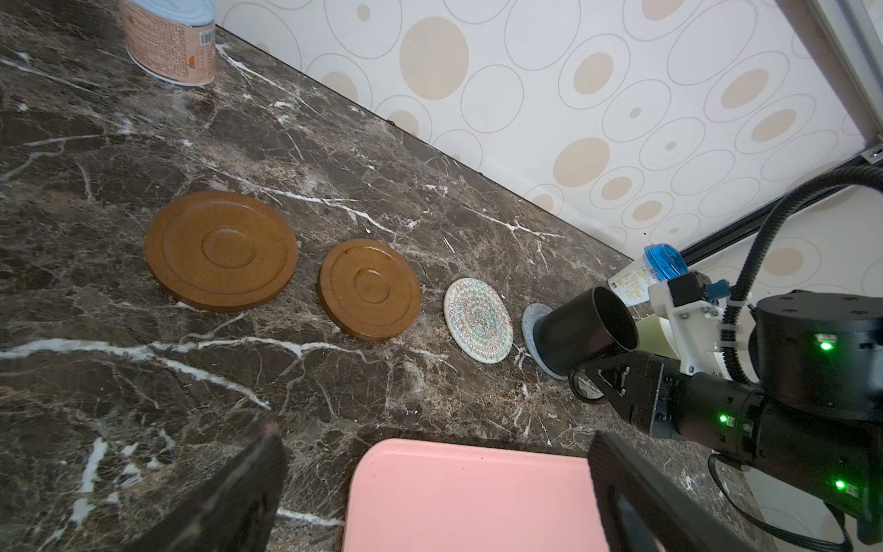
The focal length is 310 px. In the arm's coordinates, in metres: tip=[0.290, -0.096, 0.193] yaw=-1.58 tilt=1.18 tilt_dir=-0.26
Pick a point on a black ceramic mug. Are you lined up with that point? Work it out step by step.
Black ceramic mug: at (583, 330)
Where the gripper would land if lowered straight down: (304, 493)
Offset right in the picture ≈ 0.261 m
Offset up in the picture ≈ 0.153 m
Picture right, in the arm's axes = (cos(yaw), sin(yaw)) = (cos(-1.58), sin(-1.58)) = (-0.009, -1.000)
Picture up, in the arm's axes = (-sin(yaw), cos(yaw)) = (1.000, -0.009)
Move = offset right · picture right + offset up · picture up = 0.261 · (-0.009, -1.000) + 0.153 · (1.000, -0.009) = (0.151, -0.262) m
Goal = tip + move = (0.290, -0.096) + (0.151, -0.262) = (0.441, -0.358) m
Length of the move = √(0.151² + (-0.262)²) = 0.302 m
Lined up (within 0.02 m)? 0.302 ≥ 0.02, so no
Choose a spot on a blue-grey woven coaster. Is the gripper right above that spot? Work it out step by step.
Blue-grey woven coaster: at (531, 325)
Where the gripper would land if lowered straight down: (304, 493)
Offset right in the picture ≈ 0.259 m
Offset up in the picture ≈ 0.192 m
Picture right, in the arm's axes = (cos(yaw), sin(yaw)) = (cos(-1.58), sin(-1.58)) = (-0.009, -1.000)
Picture up, in the arm's axes = (-sin(yaw), cos(yaw)) = (1.000, -0.009)
Move = offset right · picture right + offset up · picture up = 0.259 · (-0.009, -1.000) + 0.192 · (1.000, -0.009) = (0.190, -0.261) m
Goal = tip + move = (0.290, -0.096) + (0.190, -0.261) = (0.480, -0.357) m
Length of the move = √(0.190² + (-0.261)²) = 0.323 m
Lined up (within 0.02 m)? 0.323 ≥ 0.02, so no
